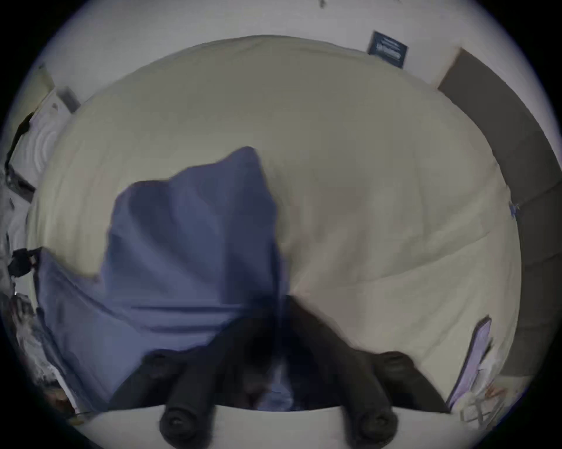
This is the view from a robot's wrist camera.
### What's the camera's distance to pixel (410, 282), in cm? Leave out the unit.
11.6

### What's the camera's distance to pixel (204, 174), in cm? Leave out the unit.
13.3

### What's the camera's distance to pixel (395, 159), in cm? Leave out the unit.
15.2

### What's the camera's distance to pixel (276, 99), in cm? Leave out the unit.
16.5

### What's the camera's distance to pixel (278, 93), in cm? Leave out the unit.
17.0

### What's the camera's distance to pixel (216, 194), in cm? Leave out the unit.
13.3

